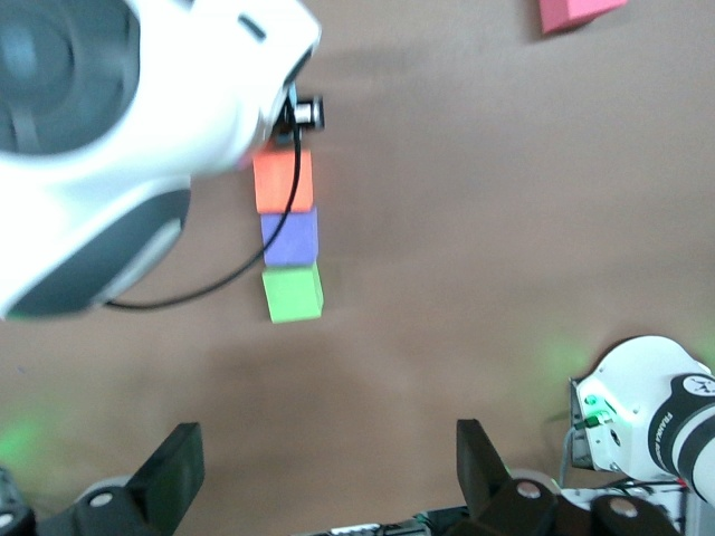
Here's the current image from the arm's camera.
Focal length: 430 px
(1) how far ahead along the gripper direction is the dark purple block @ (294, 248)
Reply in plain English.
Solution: The axial distance from the jaws to the dark purple block @ (294, 248) is 33.8 cm.
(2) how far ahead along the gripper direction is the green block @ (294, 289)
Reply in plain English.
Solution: The axial distance from the jaws to the green block @ (294, 289) is 34.0 cm.
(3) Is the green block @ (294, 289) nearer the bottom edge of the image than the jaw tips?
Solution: No.
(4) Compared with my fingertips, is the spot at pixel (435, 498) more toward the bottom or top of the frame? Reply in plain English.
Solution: The spot at pixel (435, 498) is nearer the bottom of the frame than the fingertips.
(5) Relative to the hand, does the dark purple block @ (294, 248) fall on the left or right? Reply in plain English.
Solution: The side of the gripper that the dark purple block @ (294, 248) is on is the left.
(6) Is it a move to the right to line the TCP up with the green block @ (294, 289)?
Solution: No
